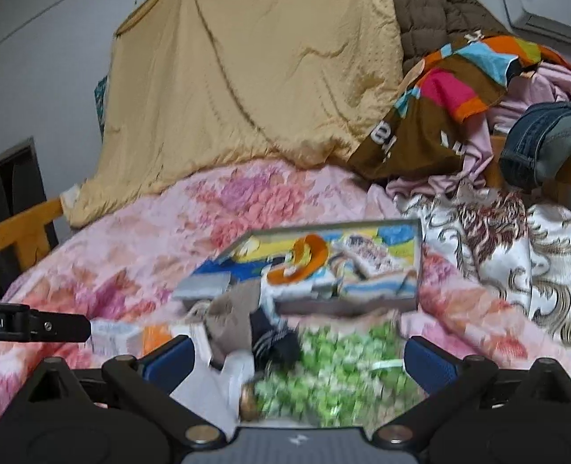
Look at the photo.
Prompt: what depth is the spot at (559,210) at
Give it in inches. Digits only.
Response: 12.9

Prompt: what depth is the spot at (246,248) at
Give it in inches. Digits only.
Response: 25.9

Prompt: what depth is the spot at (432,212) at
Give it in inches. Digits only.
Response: 21.5

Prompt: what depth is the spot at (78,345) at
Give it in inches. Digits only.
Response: 15.4

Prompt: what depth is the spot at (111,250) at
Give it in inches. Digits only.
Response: 24.8

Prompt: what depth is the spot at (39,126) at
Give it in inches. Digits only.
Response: 52.2

